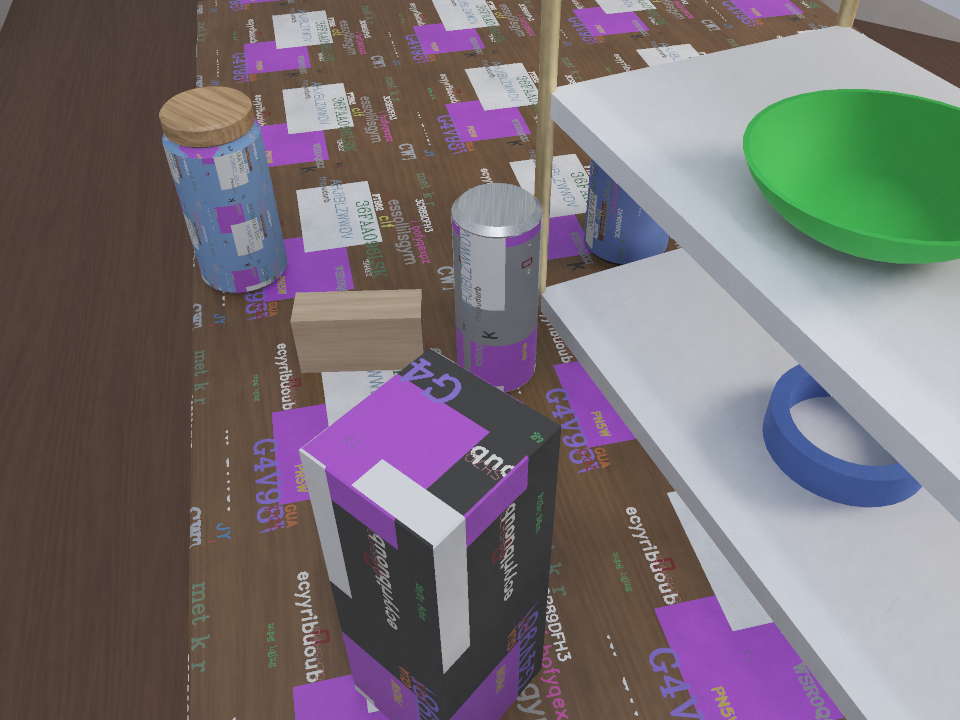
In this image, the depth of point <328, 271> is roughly 67.8 centimetres.
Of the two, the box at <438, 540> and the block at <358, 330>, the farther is the block.
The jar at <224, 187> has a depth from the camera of 59.0 centimetres.
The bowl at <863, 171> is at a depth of 44.9 centimetres.
